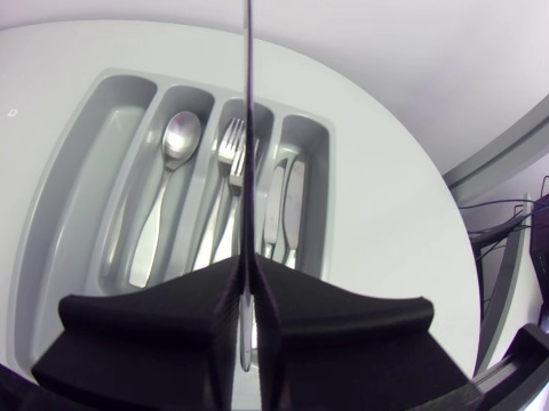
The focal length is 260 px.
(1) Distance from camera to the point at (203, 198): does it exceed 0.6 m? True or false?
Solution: False.
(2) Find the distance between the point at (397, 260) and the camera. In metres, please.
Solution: 0.317 m.
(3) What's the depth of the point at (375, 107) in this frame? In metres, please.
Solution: 0.423 m.
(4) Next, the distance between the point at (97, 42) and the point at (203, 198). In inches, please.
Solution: 14.2 in.
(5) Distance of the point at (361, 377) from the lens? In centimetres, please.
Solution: 3.6 cm.
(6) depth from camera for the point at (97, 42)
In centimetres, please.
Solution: 30.5 cm.
